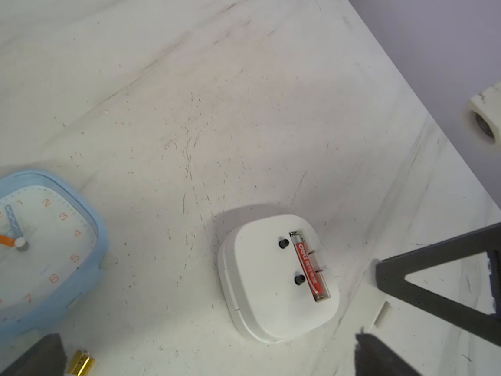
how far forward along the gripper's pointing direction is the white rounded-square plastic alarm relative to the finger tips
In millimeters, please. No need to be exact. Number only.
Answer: 106
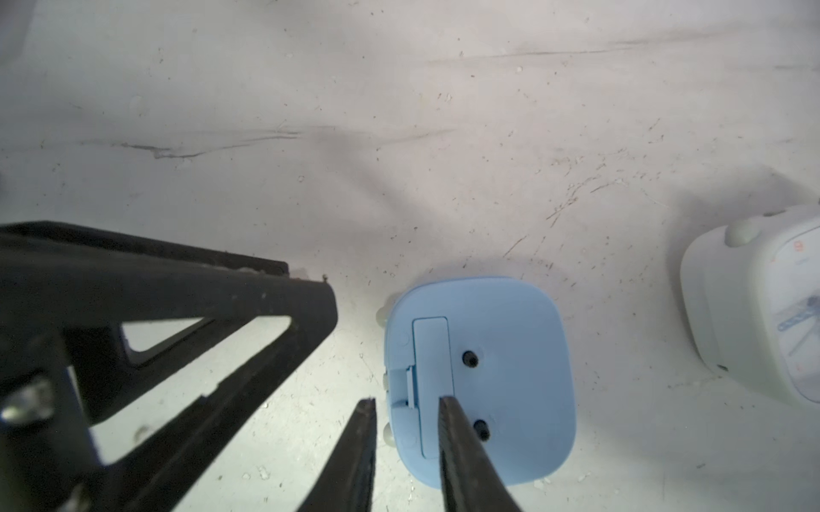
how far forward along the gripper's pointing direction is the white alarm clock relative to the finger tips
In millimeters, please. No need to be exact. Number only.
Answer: 53
